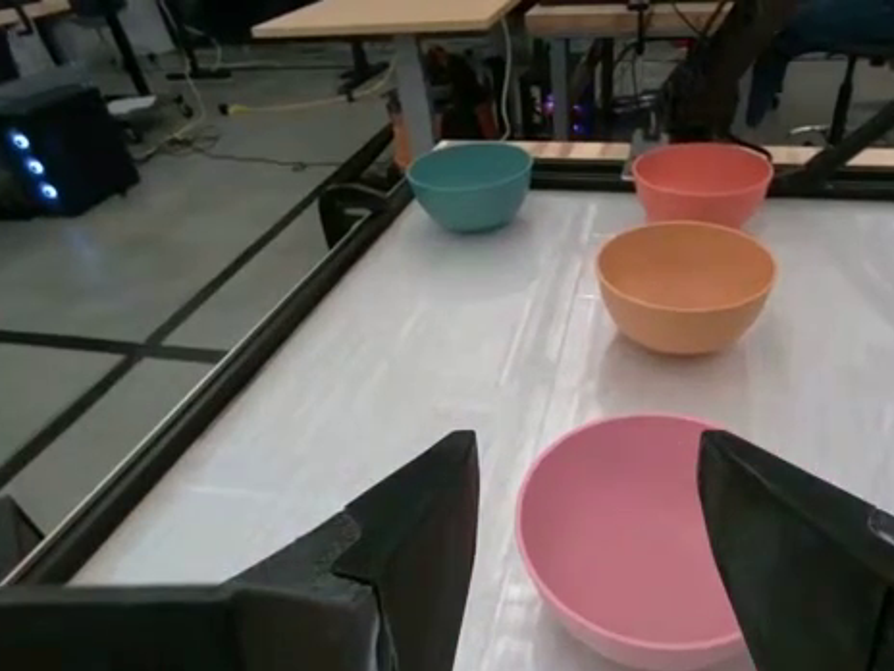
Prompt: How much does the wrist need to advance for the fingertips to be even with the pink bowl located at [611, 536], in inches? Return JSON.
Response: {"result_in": 8.0}

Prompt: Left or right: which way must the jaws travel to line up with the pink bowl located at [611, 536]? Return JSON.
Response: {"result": "right"}

